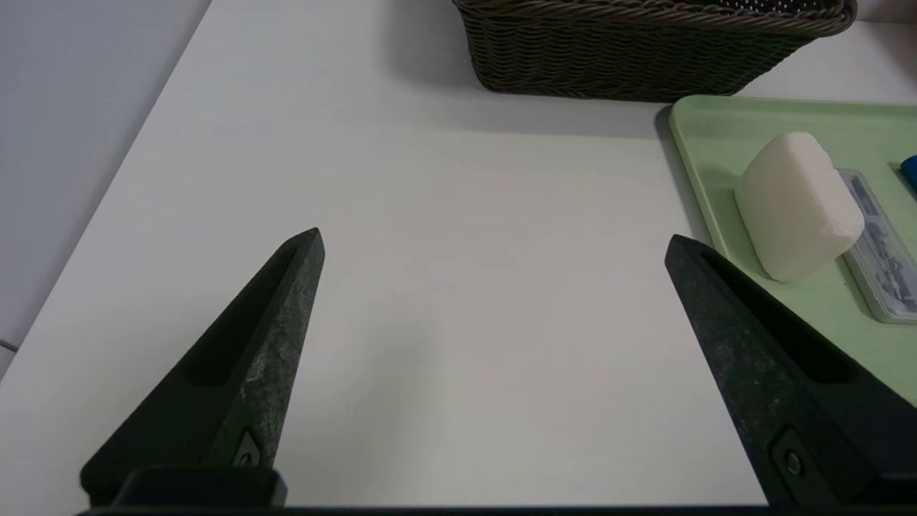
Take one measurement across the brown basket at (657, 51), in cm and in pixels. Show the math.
True size ≈ 24.4 cm
Endpoints: (469, 50), (794, 50)
Apparent size = 794 - 469 = 325 px
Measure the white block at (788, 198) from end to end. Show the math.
True size ≈ 8.6 cm
Endpoints: (762, 150), (826, 264)
Apparent size = sqrt((826 - 762)^2 + (264 - 150)^2) = 131 px
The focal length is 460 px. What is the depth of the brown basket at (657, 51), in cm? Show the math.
Distance from the camera = focal length * true size / apparent size = 460 * 24.4 / 325 = 34.5 cm
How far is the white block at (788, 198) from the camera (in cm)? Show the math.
Distance from the camera = focal length * true size / apparent size = 460 * 8.6 / 131 = 30.2 cm
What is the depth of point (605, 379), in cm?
26.7
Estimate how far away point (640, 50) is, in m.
0.35
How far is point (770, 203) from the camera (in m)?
0.30
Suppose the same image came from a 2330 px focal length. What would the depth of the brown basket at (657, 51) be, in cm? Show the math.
Distance from the camera = focal length * true size / apparent size = 2330 * 24.4 / 325 = 174.9 cm
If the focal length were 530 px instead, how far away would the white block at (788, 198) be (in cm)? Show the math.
Distance from the camera = focal length * true size / apparent size = 530 * 8.6 / 131 = 34.8 cm
